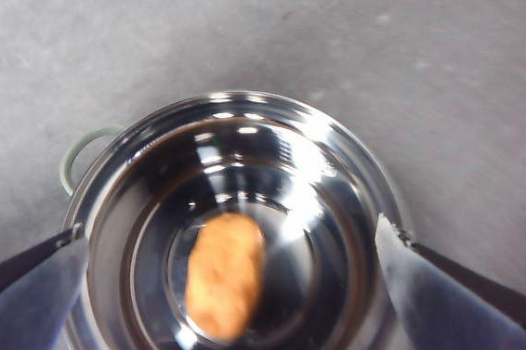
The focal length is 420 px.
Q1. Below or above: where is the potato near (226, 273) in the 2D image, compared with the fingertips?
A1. The potato near (226, 273) appears below the fingertips in the 2D image.

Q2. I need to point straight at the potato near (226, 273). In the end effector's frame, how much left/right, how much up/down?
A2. It's 0.7 centimeters left and 11.5 centimeters down.

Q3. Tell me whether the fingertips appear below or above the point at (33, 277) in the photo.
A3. The fingertips appear above the point at (33, 277) in the photo.

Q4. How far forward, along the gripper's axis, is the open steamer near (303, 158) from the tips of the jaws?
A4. About 19.2 centimeters.

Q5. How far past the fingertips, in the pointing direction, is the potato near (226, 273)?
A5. Still 13.4 centimeters.

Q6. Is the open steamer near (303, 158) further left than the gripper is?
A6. no

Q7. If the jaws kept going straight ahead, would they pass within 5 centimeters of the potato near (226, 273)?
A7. no

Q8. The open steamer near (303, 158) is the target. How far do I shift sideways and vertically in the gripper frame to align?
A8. Go 5.4 centimeters right and 4.9 centimeters down.

